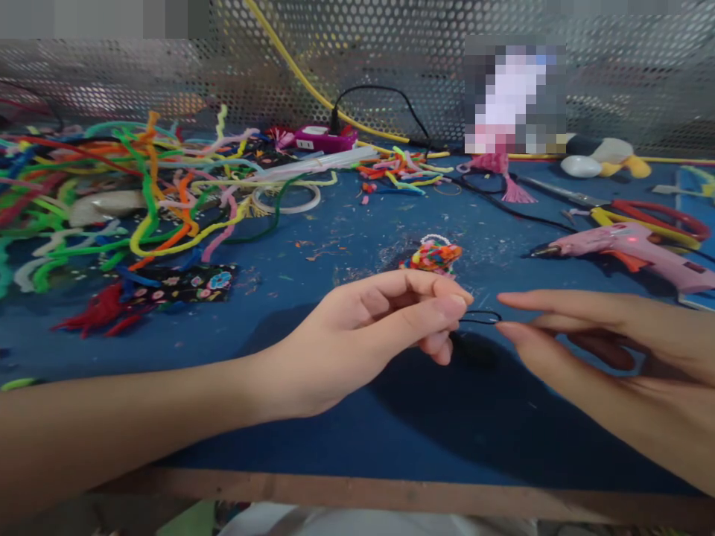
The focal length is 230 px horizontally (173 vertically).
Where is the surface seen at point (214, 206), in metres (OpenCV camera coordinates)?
(-0.180, -0.103, 0.300)

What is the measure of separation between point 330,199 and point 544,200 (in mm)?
294

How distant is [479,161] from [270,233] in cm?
34.3

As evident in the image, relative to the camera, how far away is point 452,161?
38.5cm

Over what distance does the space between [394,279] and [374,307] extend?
0.025m

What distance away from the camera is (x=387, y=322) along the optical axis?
11.4cm

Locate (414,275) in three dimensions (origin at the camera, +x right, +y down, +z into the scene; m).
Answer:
(0.034, 0.006, 0.138)

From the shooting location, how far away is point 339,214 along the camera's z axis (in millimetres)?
294

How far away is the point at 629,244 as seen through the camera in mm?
230

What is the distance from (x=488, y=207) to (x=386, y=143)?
25.9 centimetres

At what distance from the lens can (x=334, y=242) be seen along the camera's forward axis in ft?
0.859

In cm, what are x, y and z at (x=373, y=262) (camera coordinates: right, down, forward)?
(1.7, -0.7, 24.4)

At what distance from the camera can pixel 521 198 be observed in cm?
31.7

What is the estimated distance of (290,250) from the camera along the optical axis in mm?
254

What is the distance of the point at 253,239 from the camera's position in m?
0.257

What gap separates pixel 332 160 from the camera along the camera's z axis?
0.370 metres

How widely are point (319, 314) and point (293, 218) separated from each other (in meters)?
0.201
